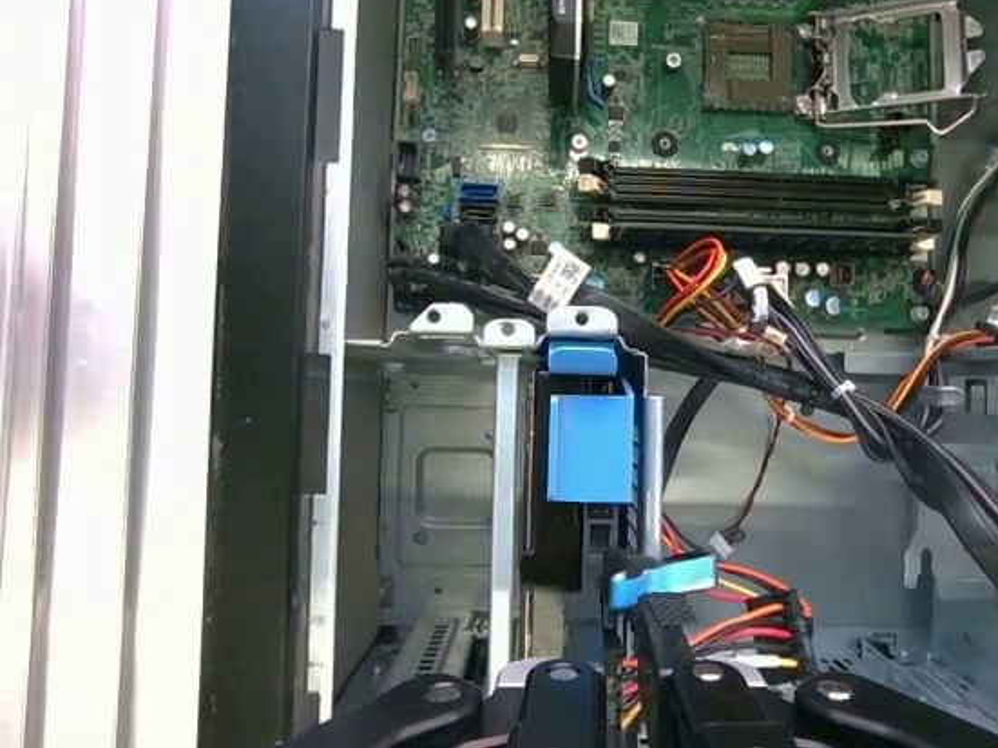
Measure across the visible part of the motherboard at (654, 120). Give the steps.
True span ≈ 22.2 cm
Endpoints: (397, 120), (890, 120)
Apparent span = 890 - 397 = 493 px
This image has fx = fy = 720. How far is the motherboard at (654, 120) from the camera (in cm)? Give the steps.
Distance from the camera = focal length × true span / apparent span = 720 × 22.2 / 493 = 32.4 cm
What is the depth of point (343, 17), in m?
0.167
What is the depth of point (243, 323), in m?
0.157
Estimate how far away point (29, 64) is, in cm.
32.9
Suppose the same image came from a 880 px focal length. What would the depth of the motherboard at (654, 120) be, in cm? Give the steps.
Distance from the camera = focal length × true span / apparent span = 880 × 22.2 / 493 = 39.6 cm
